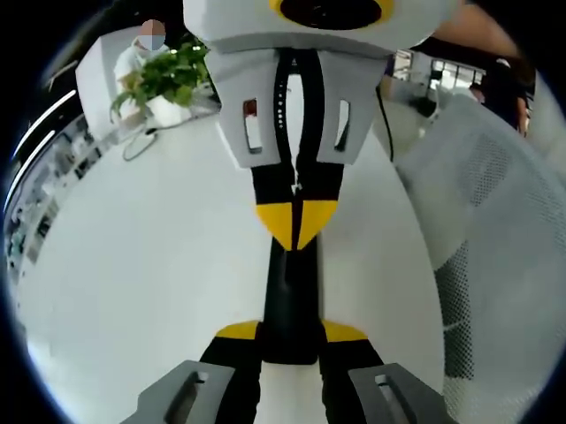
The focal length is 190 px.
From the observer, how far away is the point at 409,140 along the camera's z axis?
1696 mm

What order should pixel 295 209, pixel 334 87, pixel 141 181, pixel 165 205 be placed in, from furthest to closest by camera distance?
pixel 141 181 > pixel 165 205 > pixel 295 209 > pixel 334 87

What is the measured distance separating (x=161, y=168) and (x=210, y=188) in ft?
0.556

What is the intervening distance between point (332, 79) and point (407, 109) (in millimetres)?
3382

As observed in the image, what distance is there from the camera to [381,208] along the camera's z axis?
18.4cm

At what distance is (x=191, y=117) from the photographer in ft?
1.480

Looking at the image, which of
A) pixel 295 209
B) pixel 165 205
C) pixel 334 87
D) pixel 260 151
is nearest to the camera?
pixel 334 87

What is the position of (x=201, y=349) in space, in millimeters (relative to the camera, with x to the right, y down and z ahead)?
(-70, 92, 109)

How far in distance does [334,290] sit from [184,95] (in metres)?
0.576

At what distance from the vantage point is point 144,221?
0.197 meters

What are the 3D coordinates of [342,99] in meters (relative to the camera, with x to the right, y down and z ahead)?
(0.024, -0.062, 0.073)

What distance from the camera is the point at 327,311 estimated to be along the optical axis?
0.127m

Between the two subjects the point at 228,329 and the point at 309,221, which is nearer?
the point at 228,329

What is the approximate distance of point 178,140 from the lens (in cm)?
36.5

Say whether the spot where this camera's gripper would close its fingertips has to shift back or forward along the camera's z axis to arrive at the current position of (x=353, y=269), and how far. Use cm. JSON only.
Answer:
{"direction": "forward", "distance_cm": 2.2}

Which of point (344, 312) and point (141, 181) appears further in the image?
point (141, 181)

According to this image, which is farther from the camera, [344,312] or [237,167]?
[237,167]

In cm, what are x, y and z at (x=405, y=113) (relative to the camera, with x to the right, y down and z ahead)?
(175.9, -179.9, 212.6)

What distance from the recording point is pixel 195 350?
0.355 ft

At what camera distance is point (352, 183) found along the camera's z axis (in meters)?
0.212

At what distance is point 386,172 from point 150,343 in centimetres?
32.9

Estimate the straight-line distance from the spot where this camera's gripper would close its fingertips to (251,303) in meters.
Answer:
0.031

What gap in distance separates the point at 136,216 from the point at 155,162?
0.171 meters

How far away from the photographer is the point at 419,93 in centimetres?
198.7

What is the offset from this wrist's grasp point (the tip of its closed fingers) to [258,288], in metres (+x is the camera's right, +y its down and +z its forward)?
(-0.024, -0.003, 0.017)

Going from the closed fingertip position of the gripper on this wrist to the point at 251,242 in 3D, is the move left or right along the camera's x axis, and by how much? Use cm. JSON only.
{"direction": "left", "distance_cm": 3.5}

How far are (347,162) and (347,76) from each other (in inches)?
1.86
